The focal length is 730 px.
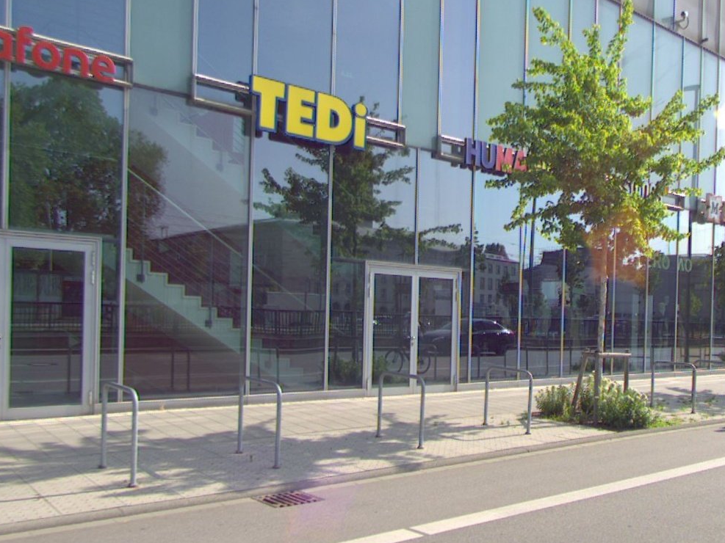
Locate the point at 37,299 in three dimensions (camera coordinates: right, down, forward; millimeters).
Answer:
(-4293, 376, 10042)

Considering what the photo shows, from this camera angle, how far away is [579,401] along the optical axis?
12.1 m

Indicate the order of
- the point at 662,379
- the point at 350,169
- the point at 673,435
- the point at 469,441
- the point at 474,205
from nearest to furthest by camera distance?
the point at 469,441 < the point at 673,435 < the point at 474,205 < the point at 350,169 < the point at 662,379

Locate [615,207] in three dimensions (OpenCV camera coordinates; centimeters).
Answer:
(419, -103, 1189)

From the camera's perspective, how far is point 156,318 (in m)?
13.2

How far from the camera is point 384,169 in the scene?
1718 cm

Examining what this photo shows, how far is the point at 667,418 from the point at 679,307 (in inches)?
349

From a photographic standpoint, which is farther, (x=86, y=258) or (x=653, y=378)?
(x=653, y=378)

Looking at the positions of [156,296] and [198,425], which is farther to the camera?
[156,296]

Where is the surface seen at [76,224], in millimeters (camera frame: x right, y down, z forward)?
(-3905, -599, 10401)

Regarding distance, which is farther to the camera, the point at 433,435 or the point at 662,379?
the point at 662,379

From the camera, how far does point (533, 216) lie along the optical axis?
38.0 ft

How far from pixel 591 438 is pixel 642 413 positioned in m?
1.74

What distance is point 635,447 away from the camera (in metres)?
8.93

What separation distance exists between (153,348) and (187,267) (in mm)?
1614

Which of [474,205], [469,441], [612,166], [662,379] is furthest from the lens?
[662,379]

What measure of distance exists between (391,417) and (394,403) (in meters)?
1.21

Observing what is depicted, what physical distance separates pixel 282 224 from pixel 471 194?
4.58 metres

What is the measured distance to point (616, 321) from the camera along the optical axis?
58.0ft

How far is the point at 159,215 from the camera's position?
1398 cm

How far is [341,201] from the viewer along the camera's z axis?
1693cm

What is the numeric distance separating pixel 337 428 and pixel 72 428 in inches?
130

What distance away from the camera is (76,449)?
8.06m
